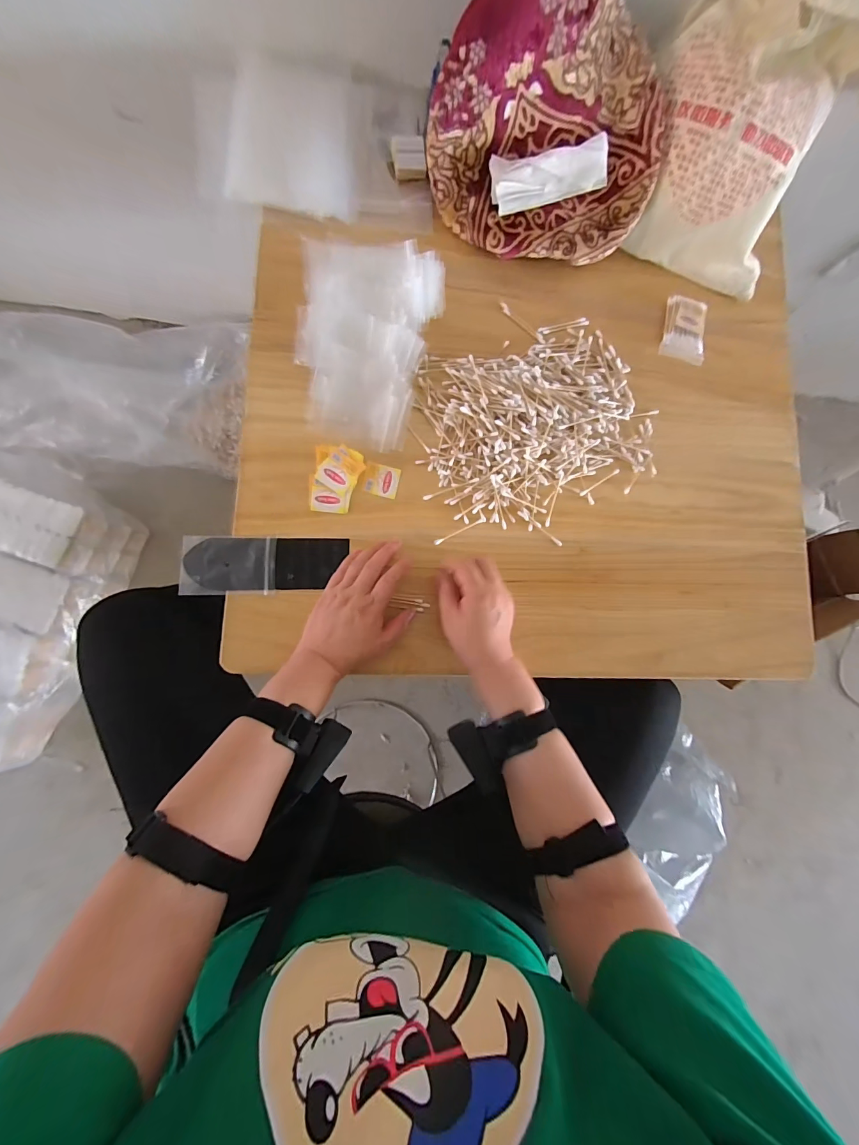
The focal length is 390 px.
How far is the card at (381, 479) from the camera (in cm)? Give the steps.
Endpoints: (362, 476), (398, 485)
Real size ≈ 4.6 cm
Size in pixels = √((398 - 362)² + (485 - 476)²) = 37 px
Depth = focal length × real size / size in pixels = 390 × 4.6 / 37 = 48.5 cm
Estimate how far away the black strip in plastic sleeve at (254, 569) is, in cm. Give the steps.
Endpoints: (181, 566), (339, 566)
Real size ≈ 18.5 cm
Size in pixels = 339 - 181 = 158 px
Depth = focal length × real size / size in pixels = 390 × 18.5 / 158 = 45.7 cm
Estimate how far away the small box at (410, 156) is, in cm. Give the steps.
Endpoints: (407, 135), (407, 181)
Real size ≈ 6.3 cm
Size in pixels = 181 - 135 = 46 px
Depth = focal length × real size / size in pixels = 390 × 6.3 / 46 = 53.4 cm
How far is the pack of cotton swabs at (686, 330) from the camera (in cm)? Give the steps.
Endpoints: (690, 298), (680, 361)
Real size ≈ 9.0 cm
Size in pixels = √((690 - 680)² + (361 - 298)²) = 64 px
Depth = focal length × real size / size in pixels = 390 × 9.0 / 64 = 54.8 cm
